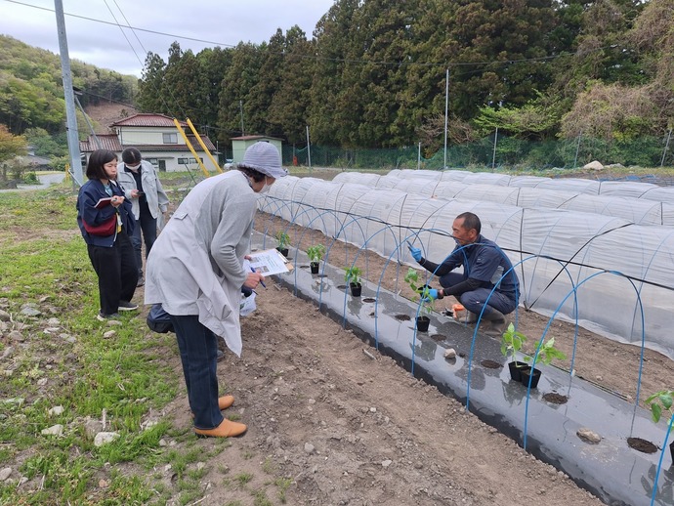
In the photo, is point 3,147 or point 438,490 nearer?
point 438,490

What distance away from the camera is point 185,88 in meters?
37.7

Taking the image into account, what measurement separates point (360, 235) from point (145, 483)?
670cm

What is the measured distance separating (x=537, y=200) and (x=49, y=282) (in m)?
8.75

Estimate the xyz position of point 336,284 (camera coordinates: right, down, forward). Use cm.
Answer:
(-1, 43, 566)

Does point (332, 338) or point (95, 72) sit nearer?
point (332, 338)

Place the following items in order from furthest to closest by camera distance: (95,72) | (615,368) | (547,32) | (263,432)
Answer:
(95,72), (547,32), (615,368), (263,432)

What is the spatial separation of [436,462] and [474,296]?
188 cm

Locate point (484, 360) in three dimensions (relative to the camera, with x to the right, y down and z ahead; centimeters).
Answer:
(127, 93, 355)

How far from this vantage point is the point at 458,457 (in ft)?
8.34

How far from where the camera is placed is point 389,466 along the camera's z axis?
94.4 inches

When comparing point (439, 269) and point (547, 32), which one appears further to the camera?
point (547, 32)

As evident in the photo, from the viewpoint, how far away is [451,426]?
288cm

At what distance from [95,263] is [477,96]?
24225 millimetres

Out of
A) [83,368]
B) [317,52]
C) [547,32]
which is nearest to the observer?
[83,368]

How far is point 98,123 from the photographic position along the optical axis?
156 ft

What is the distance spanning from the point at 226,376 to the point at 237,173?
184 cm

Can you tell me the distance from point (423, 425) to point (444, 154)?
799 inches

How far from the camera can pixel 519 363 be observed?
3285mm

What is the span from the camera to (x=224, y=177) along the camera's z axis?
2.17m

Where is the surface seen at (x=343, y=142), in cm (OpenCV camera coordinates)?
(46, -811, 3027)

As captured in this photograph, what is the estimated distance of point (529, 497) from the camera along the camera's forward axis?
2.25 metres

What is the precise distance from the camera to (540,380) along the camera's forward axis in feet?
10.6
